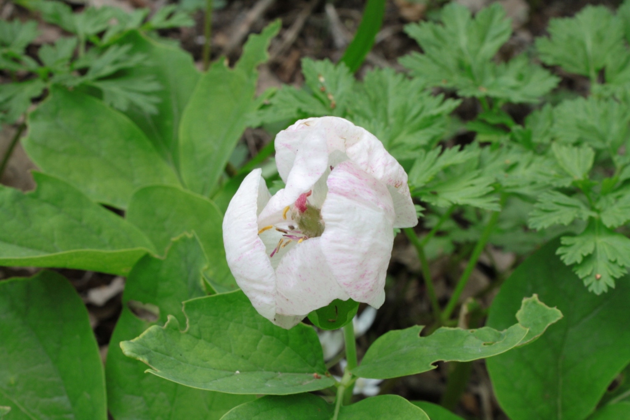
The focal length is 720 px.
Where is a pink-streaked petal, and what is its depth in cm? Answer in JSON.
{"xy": [250, 246], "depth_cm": 22.4}
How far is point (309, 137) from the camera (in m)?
0.228
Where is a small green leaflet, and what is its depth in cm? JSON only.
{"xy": [452, 344], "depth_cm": 26.1}
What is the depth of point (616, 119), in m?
0.337
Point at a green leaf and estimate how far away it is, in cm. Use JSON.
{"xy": [232, 349], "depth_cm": 26.6}
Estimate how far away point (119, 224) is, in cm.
35.5
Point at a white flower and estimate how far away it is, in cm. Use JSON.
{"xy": [317, 222], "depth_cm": 24.4}
